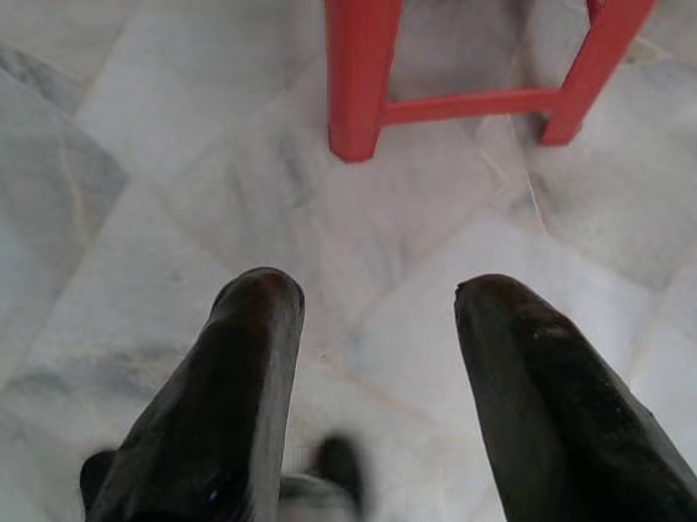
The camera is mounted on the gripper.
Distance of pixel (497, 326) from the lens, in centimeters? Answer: 8.0
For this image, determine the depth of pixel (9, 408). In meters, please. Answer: 0.675
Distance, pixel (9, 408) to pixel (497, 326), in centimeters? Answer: 78.1
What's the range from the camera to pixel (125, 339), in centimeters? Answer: 68.3
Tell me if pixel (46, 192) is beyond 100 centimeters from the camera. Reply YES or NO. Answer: NO
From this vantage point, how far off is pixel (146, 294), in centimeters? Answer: 69.0
